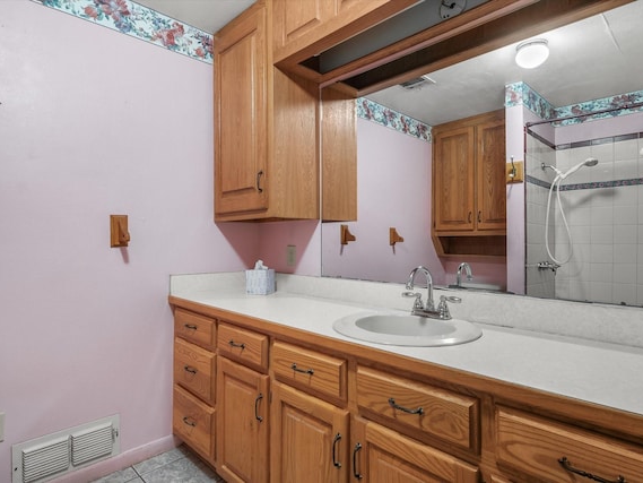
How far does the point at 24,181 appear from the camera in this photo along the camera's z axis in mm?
1648

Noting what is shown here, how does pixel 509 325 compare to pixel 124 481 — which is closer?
pixel 509 325

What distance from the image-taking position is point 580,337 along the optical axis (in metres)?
1.12

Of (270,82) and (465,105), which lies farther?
(270,82)

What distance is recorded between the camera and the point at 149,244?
2009mm

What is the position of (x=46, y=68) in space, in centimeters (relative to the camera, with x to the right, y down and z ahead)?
(-124, -78, 170)

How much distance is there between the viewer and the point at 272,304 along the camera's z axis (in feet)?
5.73

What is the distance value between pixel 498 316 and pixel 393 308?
457 millimetres

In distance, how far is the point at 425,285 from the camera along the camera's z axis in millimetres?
1590

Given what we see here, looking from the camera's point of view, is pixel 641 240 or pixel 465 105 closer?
pixel 641 240

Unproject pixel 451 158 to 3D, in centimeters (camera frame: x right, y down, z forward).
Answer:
(54, -34, 151)

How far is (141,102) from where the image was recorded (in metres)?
1.98

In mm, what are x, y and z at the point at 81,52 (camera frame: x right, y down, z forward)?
(-1141, -900, 1798)

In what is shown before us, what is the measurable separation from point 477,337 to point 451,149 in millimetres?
788

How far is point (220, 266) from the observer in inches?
90.7

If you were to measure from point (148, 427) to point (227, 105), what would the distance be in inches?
70.9

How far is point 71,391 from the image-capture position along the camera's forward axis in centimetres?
177

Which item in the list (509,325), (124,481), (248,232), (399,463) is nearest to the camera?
(399,463)

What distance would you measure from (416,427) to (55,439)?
5.54 feet

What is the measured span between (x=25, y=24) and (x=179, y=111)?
71 centimetres

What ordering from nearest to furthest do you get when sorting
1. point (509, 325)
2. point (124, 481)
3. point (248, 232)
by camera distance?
point (509, 325) → point (124, 481) → point (248, 232)

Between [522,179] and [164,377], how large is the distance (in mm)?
2004

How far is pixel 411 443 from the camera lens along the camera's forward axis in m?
0.96
